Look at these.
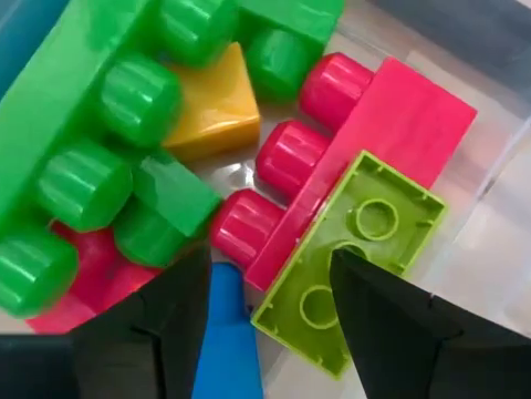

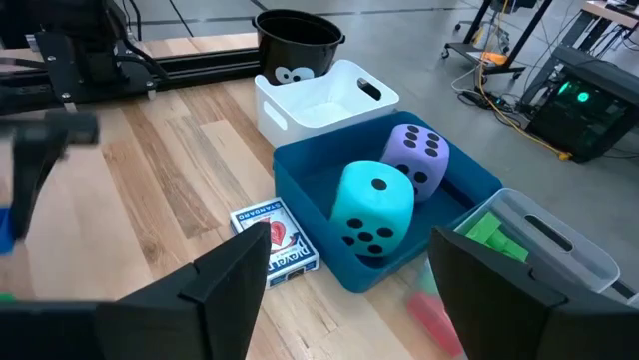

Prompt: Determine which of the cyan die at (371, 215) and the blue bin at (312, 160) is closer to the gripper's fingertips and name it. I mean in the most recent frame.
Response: The cyan die.

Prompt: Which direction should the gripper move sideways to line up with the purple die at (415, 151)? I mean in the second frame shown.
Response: Right.

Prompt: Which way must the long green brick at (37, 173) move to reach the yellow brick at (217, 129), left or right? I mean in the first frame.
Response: Right.

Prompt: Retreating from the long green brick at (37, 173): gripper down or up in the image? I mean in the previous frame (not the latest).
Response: Down.

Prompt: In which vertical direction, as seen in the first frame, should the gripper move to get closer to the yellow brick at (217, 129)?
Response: Up.

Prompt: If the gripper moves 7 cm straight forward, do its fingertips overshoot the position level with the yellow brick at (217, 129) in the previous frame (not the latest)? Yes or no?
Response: Yes.

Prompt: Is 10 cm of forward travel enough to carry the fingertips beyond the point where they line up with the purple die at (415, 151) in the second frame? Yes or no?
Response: No.

